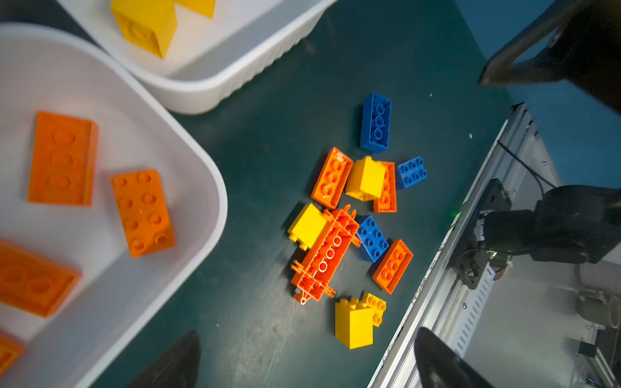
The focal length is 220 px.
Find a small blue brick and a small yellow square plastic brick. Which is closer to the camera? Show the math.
Small blue brick: pixel (378, 105), depth ≈ 28.7 cm
Small yellow square plastic brick: pixel (365, 182), depth ≈ 25.9 cm
Depths: 25.9 < 28.7
Closer to the camera: small yellow square plastic brick
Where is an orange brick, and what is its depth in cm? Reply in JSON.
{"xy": [65, 136], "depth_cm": 16.2}
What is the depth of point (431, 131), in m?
0.354
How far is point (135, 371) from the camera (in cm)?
18.4
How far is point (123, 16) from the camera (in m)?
0.168
